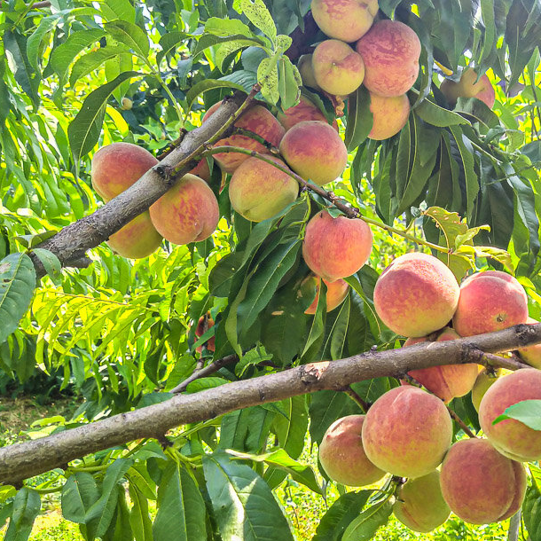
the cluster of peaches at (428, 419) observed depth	739 millimeters.
